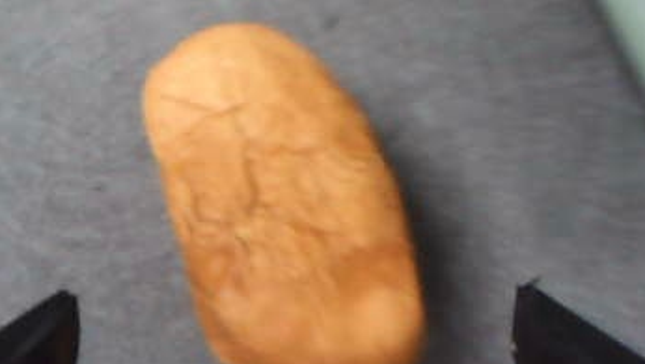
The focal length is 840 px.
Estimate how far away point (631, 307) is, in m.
0.21
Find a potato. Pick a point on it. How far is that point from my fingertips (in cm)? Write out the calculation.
Where the fingertips would meet: at (301, 316), depth ≈ 12.3 cm
Potato: at (280, 211), depth ≈ 17.6 cm
Ahead = object depth − fingertip depth = 17.6 − 12.3 = 5.3 cm
Right of the fingertips ≈ -0.4 cm
Down from the fingertips ≈ -0.9 cm
Total distance = √(ahead² + right² + down²) = √(5.3² + (-0.4)² + (-0.9)²) = 5.4 cm
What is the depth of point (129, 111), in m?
0.24
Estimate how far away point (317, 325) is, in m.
0.17
